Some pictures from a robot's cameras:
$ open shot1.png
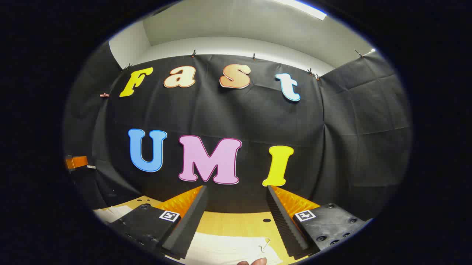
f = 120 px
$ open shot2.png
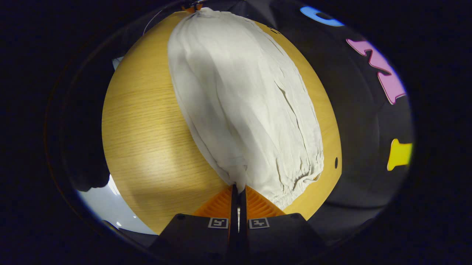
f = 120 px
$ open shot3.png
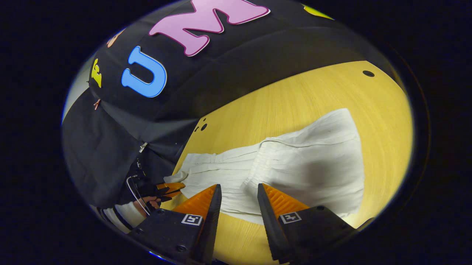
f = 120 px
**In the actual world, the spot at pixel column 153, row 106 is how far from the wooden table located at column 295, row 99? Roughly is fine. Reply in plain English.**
28 in or so.

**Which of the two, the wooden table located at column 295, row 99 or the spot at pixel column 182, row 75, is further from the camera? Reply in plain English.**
The spot at pixel column 182, row 75 is the farther one.

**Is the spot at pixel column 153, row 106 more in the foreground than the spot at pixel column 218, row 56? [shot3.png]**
No

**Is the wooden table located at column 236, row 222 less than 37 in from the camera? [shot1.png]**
Yes

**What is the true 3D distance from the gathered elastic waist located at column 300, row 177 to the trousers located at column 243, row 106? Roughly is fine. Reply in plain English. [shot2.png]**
My estimate is 7 in.

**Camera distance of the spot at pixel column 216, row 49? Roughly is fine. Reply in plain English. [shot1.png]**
Depth: 27 in.

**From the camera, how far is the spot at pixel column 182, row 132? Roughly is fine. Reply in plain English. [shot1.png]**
The camera is 23 in from the spot at pixel column 182, row 132.

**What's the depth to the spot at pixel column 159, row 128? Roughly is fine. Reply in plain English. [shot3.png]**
It's 29 in away.

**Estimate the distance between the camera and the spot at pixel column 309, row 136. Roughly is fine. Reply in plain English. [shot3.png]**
The camera is 8 in from the spot at pixel column 309, row 136.

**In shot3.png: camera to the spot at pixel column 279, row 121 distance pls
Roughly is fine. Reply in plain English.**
Its depth is about 12 in.

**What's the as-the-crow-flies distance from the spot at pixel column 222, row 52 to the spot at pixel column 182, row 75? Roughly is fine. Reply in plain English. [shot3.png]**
Roughly 8 in.

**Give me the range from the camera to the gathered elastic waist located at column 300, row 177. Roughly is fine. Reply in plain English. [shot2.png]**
It's 7 in away.

